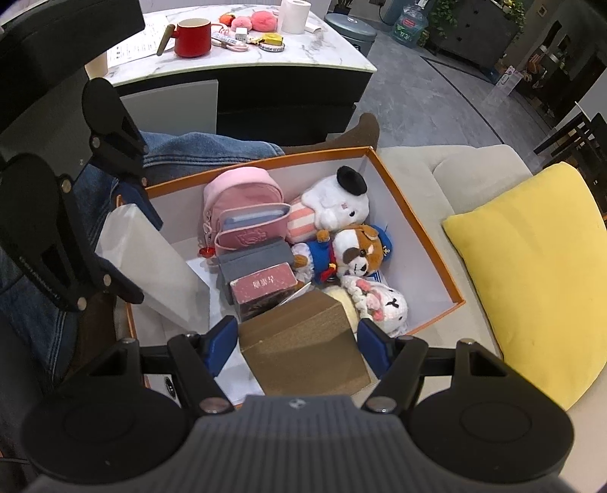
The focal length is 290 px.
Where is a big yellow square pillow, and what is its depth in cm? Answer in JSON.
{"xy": [532, 248], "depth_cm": 37.4}
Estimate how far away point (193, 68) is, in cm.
55.3
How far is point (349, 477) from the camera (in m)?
0.036
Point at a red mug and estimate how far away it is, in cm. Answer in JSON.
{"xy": [192, 33], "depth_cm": 49.0}
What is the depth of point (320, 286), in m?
0.350
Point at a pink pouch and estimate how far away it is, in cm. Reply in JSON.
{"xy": [228, 240], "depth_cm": 28.6}
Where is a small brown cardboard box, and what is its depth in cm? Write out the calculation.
Pixel: (298, 348)
Endpoints: (255, 377), (352, 333)
Size in pixels = √((352 − 255)² + (377 − 333)²) = 107 px
Physical size ≈ 5.4 cm
Depth = focal length × physical size / size in pixels = 290 × 5.4 / 107 = 14.6 cm
